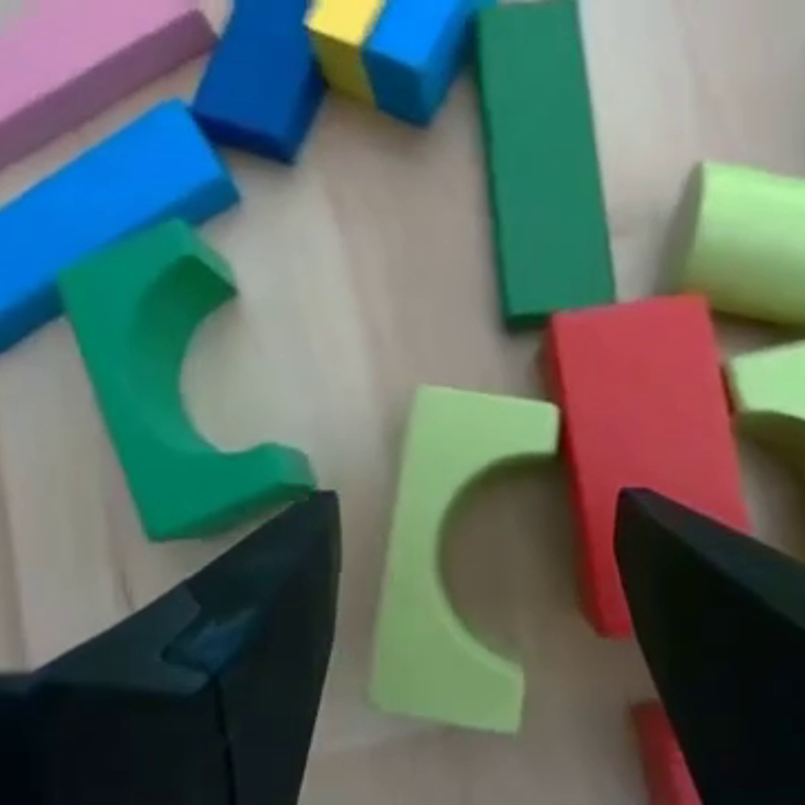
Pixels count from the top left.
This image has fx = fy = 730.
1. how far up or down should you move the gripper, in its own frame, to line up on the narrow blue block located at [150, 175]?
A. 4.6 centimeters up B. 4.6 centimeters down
A
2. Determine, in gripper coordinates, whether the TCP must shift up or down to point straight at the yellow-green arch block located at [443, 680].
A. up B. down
B
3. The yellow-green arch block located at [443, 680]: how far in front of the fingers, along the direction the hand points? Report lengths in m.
0.009 meters
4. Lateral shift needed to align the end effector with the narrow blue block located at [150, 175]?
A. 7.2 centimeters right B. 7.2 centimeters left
B
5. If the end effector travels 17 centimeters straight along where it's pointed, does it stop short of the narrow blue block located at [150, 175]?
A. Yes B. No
B
